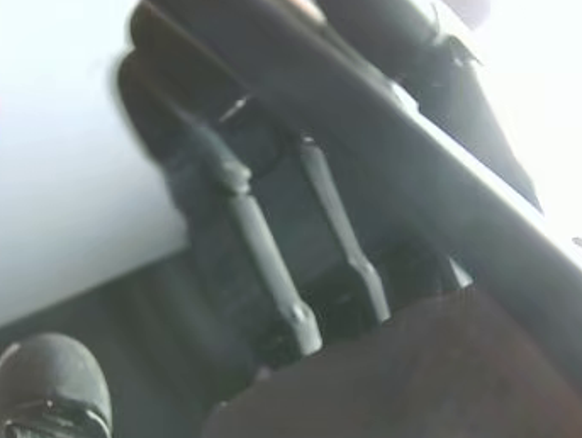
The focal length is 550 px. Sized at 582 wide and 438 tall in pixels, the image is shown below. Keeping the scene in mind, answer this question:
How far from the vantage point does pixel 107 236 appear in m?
0.619

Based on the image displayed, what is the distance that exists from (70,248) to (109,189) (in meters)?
0.104

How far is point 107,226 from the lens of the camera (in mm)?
595

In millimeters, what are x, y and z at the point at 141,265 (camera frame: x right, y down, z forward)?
(-201, 63, 748)

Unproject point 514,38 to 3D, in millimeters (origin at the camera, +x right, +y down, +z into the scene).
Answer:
(157, -127, 384)

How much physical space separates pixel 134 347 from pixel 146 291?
7.5 cm

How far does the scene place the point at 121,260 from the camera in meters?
0.701

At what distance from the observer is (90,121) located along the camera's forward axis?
16.84 inches

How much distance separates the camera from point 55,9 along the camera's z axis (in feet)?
1.057

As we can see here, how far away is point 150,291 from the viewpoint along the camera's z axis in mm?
734

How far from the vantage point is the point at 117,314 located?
70.8 cm

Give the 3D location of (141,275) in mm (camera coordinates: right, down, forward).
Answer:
(-199, 76, 739)

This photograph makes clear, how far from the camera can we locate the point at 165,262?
75.6 centimetres

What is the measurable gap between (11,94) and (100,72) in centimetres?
6.0

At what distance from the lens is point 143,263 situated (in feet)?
2.462
